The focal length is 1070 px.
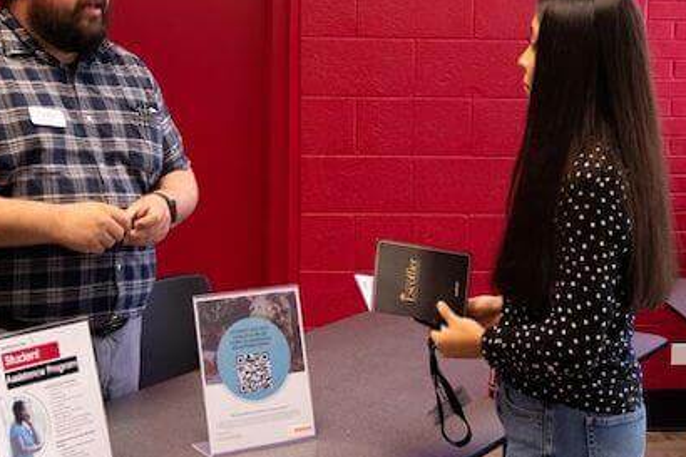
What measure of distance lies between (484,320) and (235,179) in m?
2.09

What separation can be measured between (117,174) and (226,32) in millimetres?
1806

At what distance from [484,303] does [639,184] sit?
461 mm

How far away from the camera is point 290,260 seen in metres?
3.80

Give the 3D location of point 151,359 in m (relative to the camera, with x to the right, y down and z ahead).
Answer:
(-0.46, 0.31, 2.58)

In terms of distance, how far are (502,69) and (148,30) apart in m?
1.27

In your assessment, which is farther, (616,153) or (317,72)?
(317,72)

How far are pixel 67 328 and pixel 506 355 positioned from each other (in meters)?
0.66

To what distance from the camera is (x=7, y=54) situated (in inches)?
80.3

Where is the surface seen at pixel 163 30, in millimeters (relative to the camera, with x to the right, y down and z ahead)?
(-643, -706, 3795)

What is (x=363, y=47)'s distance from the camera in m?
3.71

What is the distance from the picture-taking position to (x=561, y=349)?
1545 mm

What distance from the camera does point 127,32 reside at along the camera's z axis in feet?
12.4

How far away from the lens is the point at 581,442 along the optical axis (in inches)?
63.2

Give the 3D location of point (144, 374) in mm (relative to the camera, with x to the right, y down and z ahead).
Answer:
(-470, 344, 2561)

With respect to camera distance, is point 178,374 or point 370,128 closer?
point 178,374

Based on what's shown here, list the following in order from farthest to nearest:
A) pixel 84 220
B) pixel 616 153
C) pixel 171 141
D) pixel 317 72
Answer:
pixel 317 72
pixel 171 141
pixel 84 220
pixel 616 153

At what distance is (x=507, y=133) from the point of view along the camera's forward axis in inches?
150

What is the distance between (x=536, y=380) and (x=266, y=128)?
2390 millimetres

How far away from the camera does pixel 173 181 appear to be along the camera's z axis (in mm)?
2258

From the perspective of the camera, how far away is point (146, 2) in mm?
3771

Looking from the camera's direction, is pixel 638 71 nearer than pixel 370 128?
Yes

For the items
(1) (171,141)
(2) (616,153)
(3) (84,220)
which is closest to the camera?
(2) (616,153)
